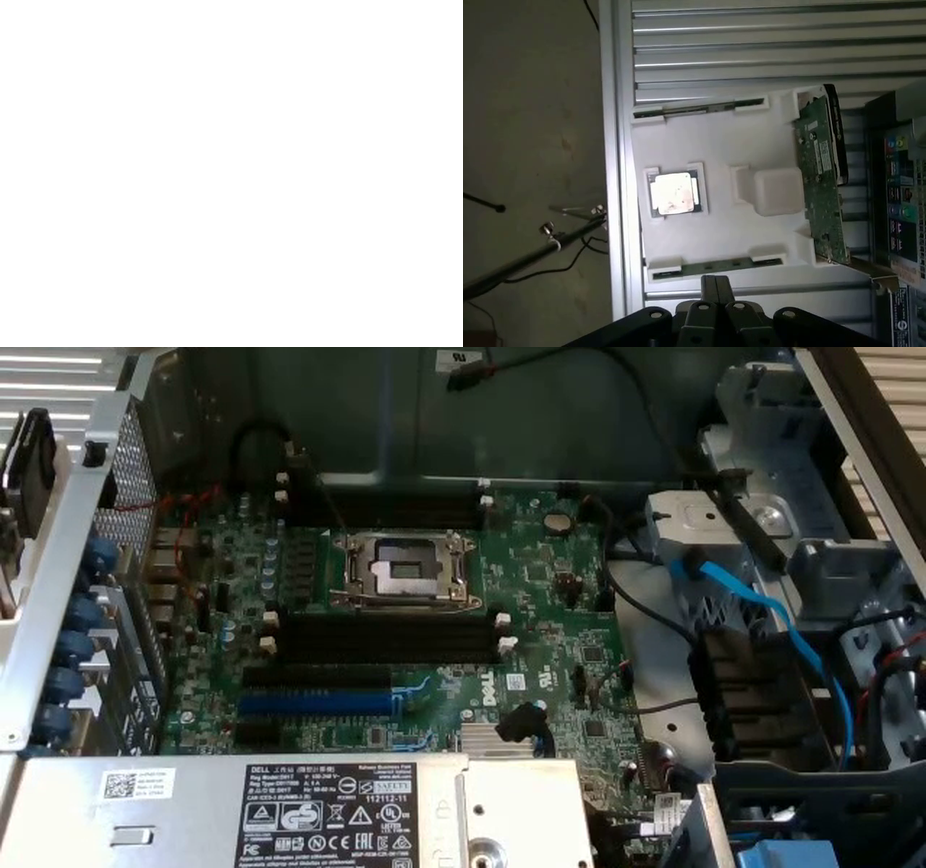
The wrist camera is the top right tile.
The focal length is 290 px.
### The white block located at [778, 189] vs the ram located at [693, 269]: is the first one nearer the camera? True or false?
true

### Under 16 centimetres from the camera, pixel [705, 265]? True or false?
false

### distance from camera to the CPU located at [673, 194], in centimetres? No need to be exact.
30 centimetres

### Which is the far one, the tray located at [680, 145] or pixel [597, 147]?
pixel [597, 147]

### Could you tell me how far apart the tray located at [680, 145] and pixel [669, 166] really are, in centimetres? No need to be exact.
3 centimetres

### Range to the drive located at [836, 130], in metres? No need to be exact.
0.24 metres

